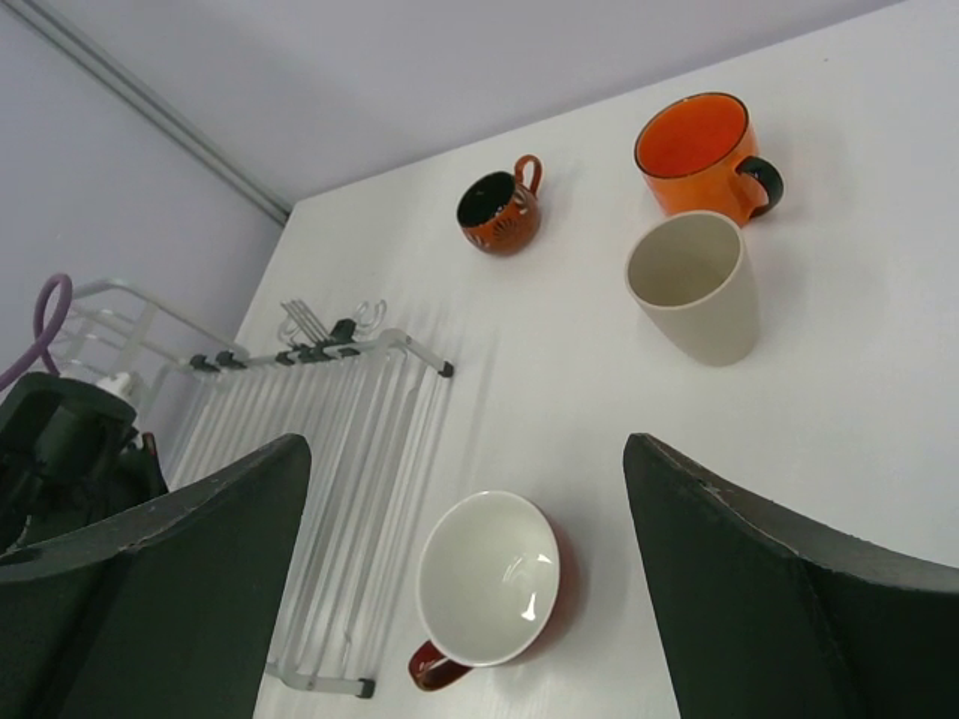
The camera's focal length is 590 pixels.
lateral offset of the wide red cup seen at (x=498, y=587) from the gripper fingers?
Right 1.8 cm
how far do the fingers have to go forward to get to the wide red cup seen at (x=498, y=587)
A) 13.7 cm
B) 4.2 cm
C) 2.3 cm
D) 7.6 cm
D)
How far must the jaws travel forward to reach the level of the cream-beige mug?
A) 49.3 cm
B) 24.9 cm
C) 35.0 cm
B)
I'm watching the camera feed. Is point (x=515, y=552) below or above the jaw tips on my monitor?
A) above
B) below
B)
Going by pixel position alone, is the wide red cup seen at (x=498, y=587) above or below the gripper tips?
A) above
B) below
B)
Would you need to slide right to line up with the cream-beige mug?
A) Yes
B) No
A)
